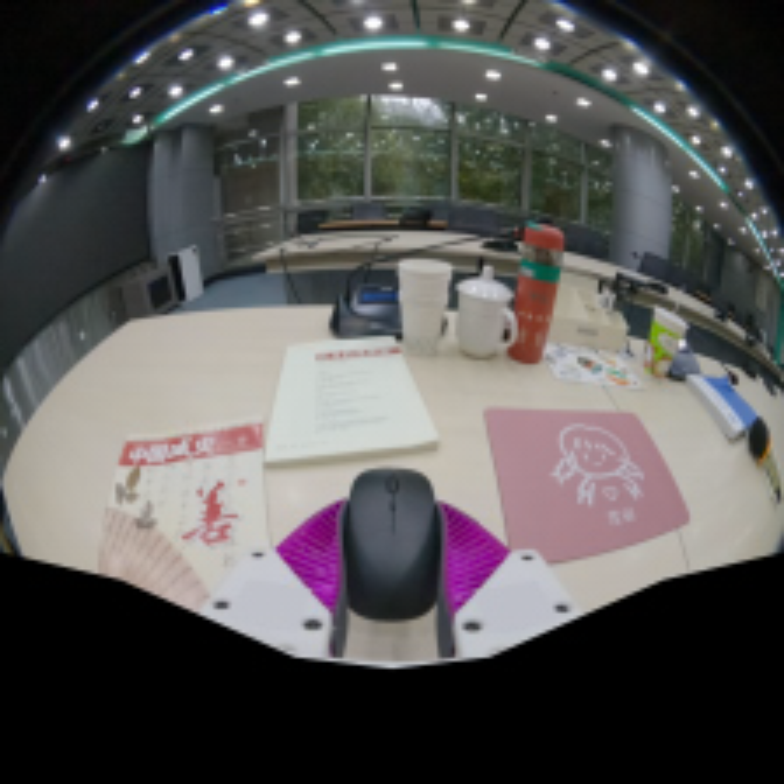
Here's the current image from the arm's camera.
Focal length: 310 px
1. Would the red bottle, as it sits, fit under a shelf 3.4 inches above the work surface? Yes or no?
No
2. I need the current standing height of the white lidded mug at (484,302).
4.6 inches
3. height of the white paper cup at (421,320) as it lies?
3.7 inches
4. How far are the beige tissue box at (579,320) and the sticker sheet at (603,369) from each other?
4.4 inches
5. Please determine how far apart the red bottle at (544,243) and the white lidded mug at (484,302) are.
5.2 inches
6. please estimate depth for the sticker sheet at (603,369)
18.4 inches
